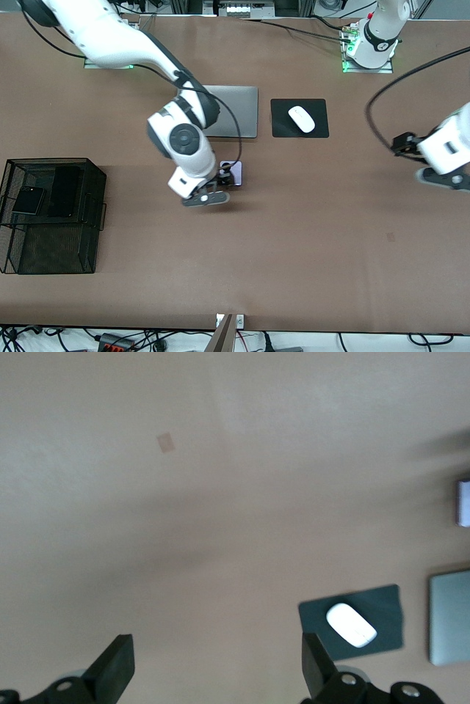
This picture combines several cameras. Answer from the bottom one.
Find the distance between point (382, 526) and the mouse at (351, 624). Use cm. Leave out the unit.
20.3
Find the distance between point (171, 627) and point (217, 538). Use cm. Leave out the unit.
21.9
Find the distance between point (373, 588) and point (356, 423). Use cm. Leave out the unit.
31.7
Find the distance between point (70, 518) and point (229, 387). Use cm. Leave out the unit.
36.9
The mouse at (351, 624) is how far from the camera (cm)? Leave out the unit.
56.2
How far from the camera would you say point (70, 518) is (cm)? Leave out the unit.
52.5
